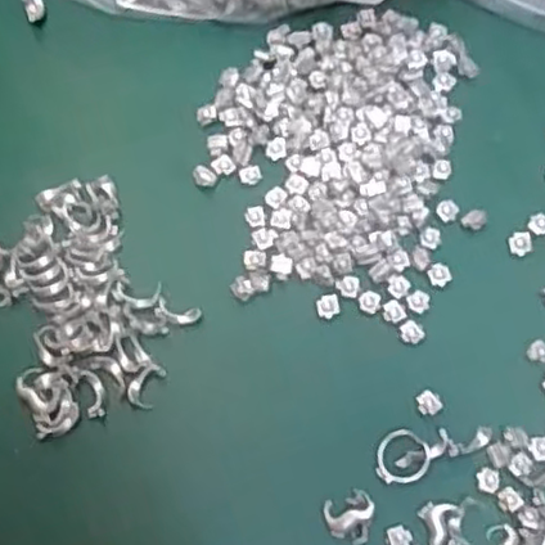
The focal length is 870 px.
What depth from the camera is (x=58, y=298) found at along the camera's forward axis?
35.9 centimetres

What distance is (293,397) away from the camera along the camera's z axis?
13.80 inches

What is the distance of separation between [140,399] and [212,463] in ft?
0.128

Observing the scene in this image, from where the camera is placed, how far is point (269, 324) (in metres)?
0.360

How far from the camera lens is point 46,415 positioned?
34.1cm

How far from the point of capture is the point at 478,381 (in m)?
0.352

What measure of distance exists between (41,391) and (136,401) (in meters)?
0.038

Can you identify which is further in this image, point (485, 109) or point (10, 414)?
point (485, 109)

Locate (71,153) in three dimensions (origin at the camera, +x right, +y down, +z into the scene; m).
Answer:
(-0.089, -0.052, 0.386)

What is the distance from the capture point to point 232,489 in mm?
338

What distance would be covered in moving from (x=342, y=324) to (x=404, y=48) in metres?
0.131

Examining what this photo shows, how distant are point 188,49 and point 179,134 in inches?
1.71

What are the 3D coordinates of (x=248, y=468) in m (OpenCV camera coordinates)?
(-0.009, 0.078, 0.342)

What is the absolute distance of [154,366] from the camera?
35.1 centimetres

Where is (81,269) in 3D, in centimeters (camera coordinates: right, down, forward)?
(-8.0, -0.1, 36.3)

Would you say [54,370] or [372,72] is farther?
[372,72]

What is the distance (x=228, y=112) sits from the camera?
1.272ft

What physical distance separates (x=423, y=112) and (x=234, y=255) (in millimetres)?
105

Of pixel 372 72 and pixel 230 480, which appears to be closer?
pixel 230 480

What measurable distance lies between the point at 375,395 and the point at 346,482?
0.037 meters

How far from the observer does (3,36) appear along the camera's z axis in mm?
404
